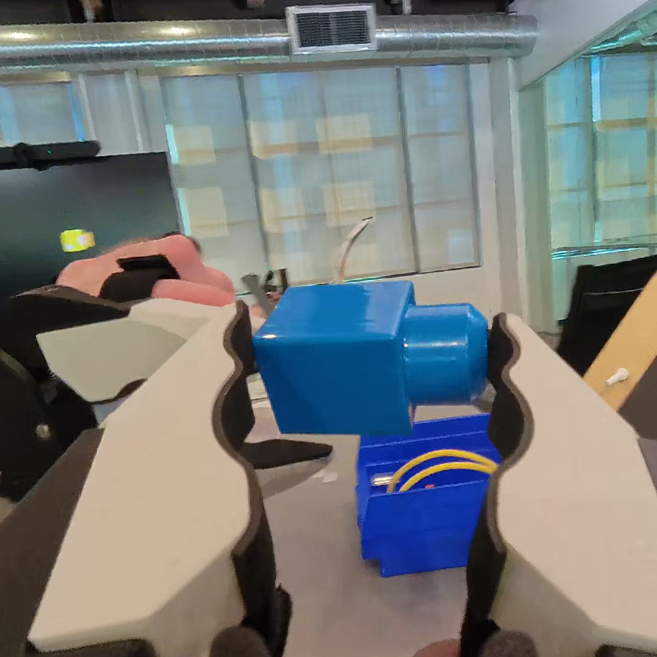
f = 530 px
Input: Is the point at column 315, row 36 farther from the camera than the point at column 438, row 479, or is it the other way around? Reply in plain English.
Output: Farther: the point at column 315, row 36
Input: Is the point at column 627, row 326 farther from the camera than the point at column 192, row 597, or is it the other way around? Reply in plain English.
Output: Farther: the point at column 627, row 326
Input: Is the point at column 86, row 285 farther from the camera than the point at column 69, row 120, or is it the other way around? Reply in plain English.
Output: Farther: the point at column 69, row 120
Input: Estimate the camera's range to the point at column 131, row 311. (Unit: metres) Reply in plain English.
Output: About 0.170m from the camera.
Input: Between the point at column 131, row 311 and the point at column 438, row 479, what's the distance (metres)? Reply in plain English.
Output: Straight line: 0.633m.
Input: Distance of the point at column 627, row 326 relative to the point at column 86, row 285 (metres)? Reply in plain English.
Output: I'd say 0.411m.
